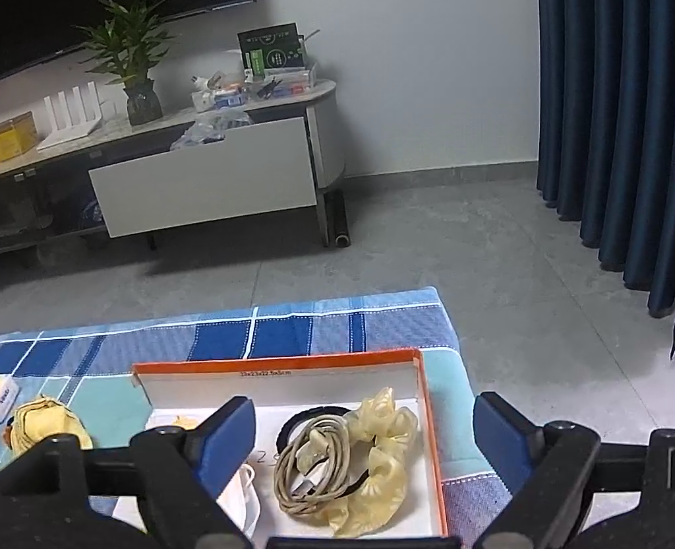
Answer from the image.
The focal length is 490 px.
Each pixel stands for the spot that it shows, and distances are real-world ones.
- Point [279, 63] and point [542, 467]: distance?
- ~1.53 m
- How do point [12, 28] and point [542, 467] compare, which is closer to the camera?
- Point [542, 467]
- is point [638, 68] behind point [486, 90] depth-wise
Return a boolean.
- False
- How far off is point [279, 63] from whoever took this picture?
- ~1.42 m
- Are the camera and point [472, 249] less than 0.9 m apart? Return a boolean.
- False
